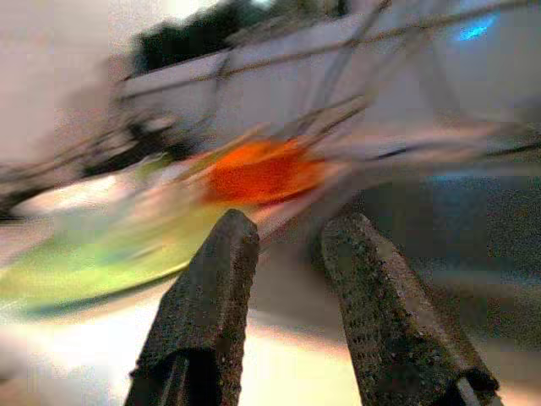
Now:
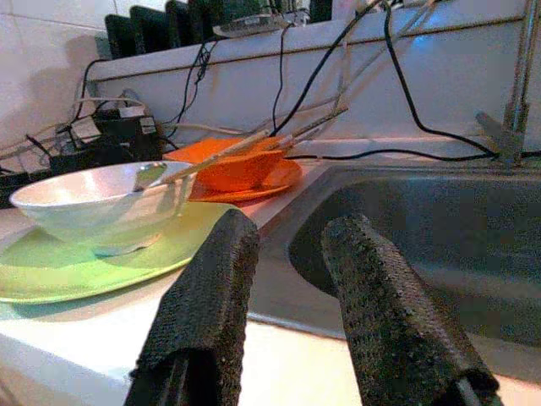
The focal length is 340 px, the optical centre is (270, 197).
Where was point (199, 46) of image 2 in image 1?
[221, 54]
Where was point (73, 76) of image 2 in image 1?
[106, 94]
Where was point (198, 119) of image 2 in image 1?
[220, 127]
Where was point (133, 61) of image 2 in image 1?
[159, 75]
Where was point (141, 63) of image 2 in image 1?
[167, 76]
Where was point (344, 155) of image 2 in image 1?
[371, 155]
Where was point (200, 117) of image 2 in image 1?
[224, 125]
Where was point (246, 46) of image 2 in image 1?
[265, 50]
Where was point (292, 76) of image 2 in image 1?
[313, 76]
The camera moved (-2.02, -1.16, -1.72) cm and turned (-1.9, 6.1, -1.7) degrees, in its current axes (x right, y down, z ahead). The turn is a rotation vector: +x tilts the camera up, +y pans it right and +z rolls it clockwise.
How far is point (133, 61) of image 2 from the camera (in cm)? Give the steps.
In image 1: (159, 75)
Lens distortion: small
With the camera's turn undone = (159, 75) rotated by (1.9, -6.1, 1.7) degrees = (120, 53)
Parallax in x = 120 - 133 = -13 px
Pixels from centre = 120 - 270 = -150 px
Depth = (focal length * move right - pixels from centre * move ahead) / parallax = (340 * (-2.02) - (-150) * (-1.72)) / (-13) = (-686.8 - 258) / (-13) = -944.8 / (-13) = 72.7 cm
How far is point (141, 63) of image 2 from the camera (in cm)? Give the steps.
In image 1: (167, 76)
Lens distortion: small
With the camera's turn undone = (167, 76) rotated by (1.9, -6.1, 1.7) degrees = (128, 54)
Parallax in x = 128 - 141 = -13 px
Pixels from centre = 128 - 270 = -142 px
Depth = (focal length * move right - pixels from centre * move ahead) / parallax = (340 * (-2.02) - (-142) * (-1.72)) / (-13) = (-686.8 - 244.24) / (-13) = -931.04 / (-13) = 71.6 cm
